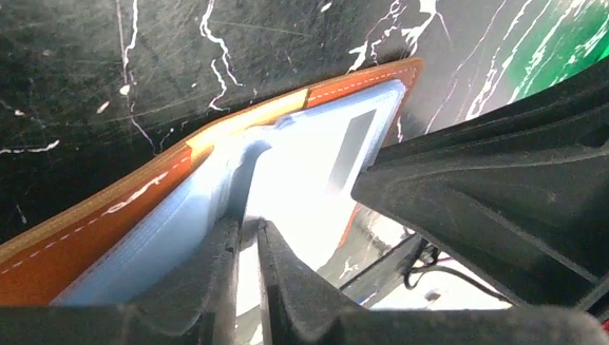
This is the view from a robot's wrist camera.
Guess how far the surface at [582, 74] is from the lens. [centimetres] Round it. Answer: Roughly 15cm from the viewpoint.
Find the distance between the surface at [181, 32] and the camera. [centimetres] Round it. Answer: Maybe 9cm.
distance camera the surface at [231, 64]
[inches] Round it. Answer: That's 4in.
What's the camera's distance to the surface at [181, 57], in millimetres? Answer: 91mm.
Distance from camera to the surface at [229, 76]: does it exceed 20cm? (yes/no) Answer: no
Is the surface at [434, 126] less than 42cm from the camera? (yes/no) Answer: yes
